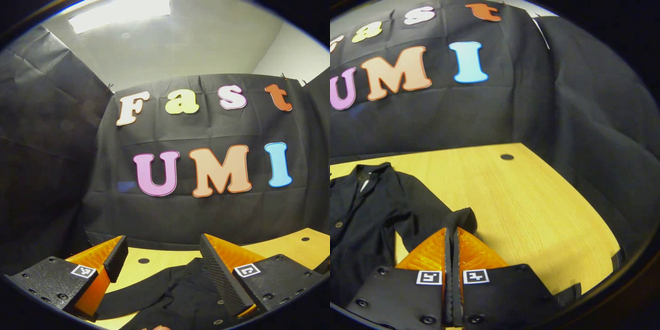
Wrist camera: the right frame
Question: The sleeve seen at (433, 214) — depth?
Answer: approximately 281 millimeters

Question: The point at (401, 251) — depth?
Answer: approximately 183 millimeters

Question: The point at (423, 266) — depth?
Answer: approximately 66 millimeters

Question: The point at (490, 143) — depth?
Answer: approximately 804 millimeters

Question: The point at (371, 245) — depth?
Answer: approximately 165 millimeters

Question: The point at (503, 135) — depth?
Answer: approximately 799 millimeters

